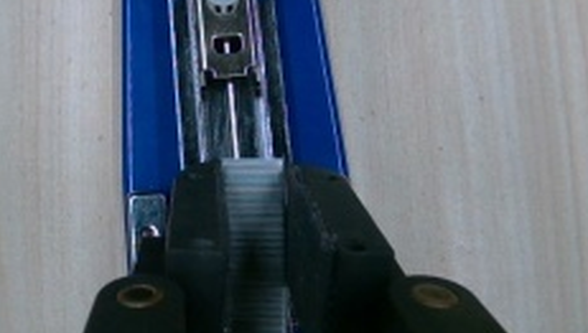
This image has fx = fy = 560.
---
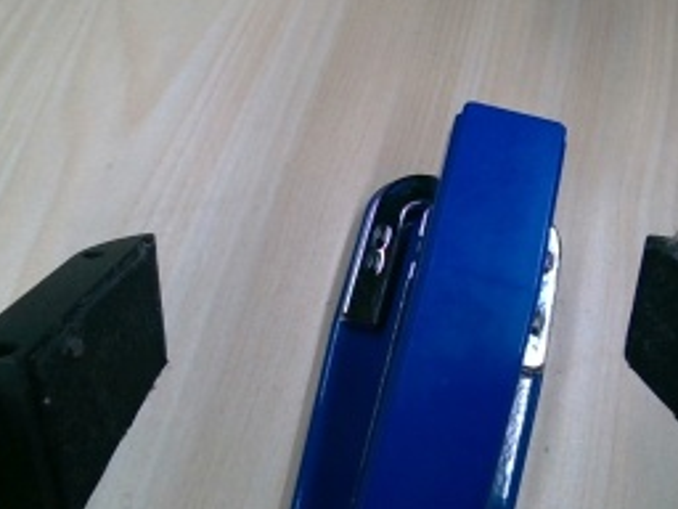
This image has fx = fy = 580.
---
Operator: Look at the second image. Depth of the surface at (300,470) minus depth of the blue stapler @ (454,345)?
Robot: Roughly 3.2cm.
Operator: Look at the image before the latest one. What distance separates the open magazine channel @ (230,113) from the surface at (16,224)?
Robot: Roughly 6.7cm.
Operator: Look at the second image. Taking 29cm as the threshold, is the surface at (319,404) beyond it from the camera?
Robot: Nope.
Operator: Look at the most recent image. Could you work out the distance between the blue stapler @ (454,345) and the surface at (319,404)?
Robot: Roughly 5.0cm.
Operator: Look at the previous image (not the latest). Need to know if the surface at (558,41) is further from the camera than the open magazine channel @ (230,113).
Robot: Yep.
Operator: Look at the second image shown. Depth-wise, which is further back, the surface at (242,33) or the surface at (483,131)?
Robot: The surface at (242,33).
